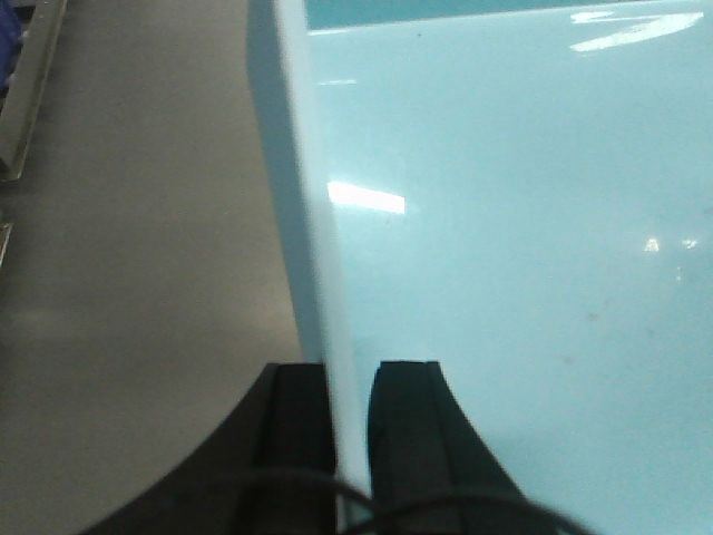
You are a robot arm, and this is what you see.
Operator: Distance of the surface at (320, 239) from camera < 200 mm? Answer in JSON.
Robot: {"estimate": true}
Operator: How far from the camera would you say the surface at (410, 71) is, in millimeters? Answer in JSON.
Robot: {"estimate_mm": 198}
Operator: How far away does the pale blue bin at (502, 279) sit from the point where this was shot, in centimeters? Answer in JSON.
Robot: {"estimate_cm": 17.9}
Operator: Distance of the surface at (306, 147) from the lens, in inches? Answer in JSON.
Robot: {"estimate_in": 4.5}
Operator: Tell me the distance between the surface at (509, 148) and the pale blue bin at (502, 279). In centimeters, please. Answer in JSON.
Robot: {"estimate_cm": 4.8}
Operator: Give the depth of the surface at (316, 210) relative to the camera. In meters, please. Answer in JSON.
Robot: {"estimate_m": 0.111}
